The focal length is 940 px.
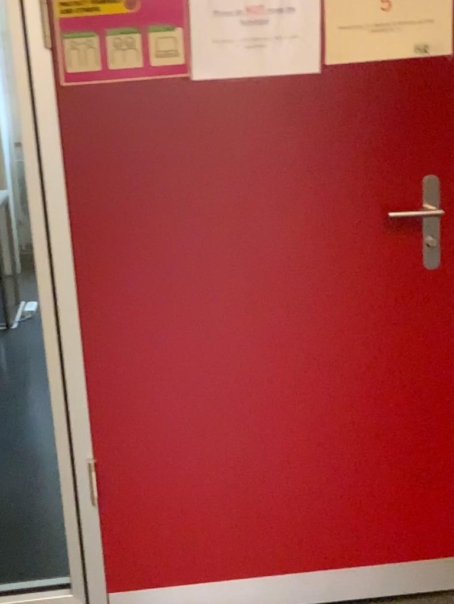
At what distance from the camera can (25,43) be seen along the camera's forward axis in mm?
2078

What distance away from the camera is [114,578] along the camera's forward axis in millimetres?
2444

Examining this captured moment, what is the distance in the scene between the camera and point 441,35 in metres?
2.20

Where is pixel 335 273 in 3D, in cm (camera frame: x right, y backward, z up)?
(26, -232, 7)

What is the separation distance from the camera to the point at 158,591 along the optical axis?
8.11ft

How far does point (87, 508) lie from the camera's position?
237 cm

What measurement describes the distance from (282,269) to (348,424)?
1.47 ft

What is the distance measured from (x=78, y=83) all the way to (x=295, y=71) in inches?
19.8

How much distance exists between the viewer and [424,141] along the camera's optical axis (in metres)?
2.26

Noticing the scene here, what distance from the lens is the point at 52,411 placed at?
7.54 ft

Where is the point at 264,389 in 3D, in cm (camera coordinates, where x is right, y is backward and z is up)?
(9, -237, -22)

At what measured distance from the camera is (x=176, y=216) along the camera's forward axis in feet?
7.32

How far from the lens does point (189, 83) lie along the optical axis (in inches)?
84.7

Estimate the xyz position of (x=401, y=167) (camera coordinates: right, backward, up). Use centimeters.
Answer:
(42, -228, 32)

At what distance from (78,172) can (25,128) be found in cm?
16
